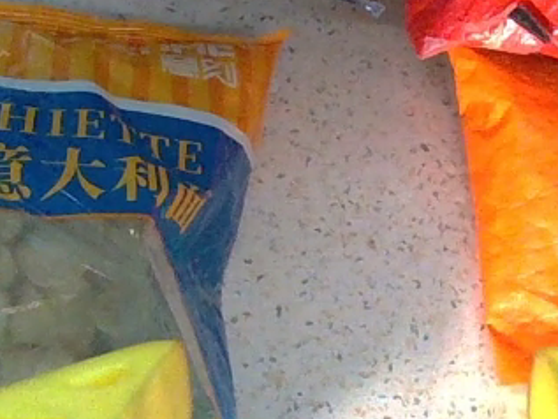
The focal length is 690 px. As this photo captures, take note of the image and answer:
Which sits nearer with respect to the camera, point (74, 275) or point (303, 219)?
point (74, 275)

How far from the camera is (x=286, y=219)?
277 mm

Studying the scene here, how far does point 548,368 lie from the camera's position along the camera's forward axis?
0.279 feet

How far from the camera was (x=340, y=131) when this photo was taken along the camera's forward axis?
0.961 ft

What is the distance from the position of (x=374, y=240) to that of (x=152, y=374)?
20.6 centimetres

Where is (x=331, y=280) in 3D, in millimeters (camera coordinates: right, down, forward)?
(21, 28, 274)

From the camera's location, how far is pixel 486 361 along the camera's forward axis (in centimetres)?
27.9

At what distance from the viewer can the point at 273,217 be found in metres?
0.276

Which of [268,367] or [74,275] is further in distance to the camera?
[268,367]

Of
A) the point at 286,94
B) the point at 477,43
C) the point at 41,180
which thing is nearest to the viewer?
the point at 41,180

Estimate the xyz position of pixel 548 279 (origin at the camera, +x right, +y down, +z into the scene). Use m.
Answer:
(0.105, 0.027, 0.262)

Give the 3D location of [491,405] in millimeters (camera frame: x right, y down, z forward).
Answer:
(85, 78, 274)

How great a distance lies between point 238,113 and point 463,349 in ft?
0.435

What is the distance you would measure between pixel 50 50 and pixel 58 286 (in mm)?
73

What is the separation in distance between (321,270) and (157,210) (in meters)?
0.097

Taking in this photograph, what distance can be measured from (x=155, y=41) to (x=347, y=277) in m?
0.117

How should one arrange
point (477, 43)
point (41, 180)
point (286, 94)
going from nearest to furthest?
point (41, 180) < point (477, 43) < point (286, 94)

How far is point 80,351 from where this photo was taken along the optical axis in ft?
0.699

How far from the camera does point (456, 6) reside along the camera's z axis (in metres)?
0.217

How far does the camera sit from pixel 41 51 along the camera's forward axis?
8.53 inches

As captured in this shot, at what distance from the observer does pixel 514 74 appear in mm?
271

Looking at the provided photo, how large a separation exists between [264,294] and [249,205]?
36 mm

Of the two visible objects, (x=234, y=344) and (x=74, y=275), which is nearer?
(x=74, y=275)
